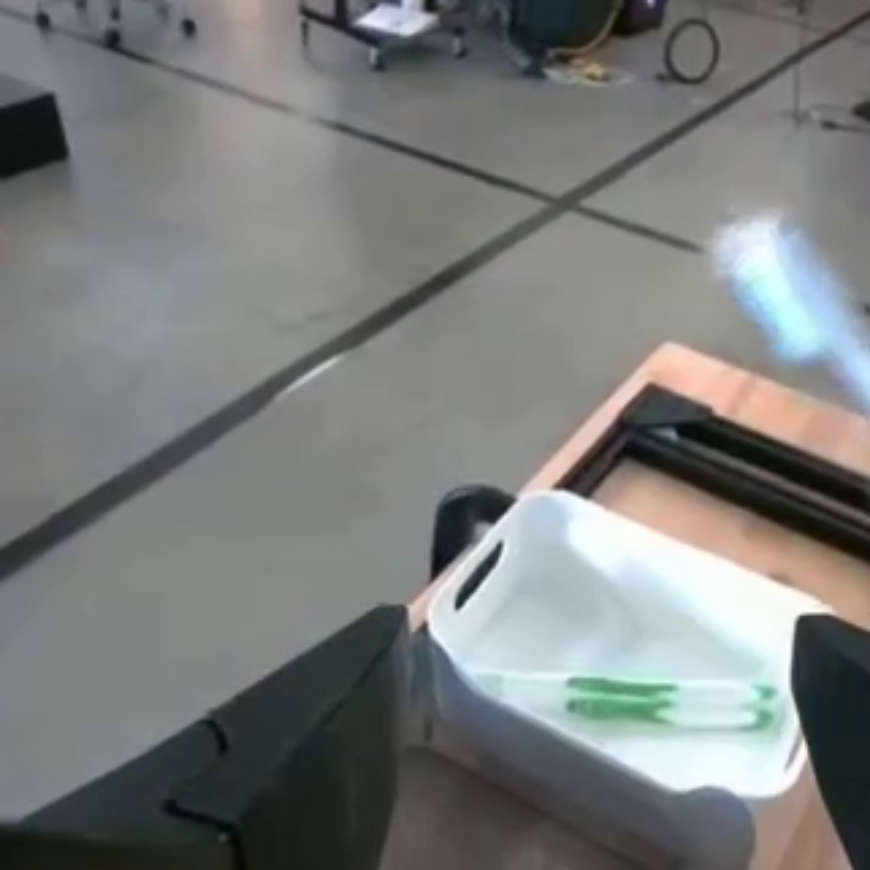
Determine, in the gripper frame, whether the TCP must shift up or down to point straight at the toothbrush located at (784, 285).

Move up.

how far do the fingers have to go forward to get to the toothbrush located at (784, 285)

Around 0.114 m to go.

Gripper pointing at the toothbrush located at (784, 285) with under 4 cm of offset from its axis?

No

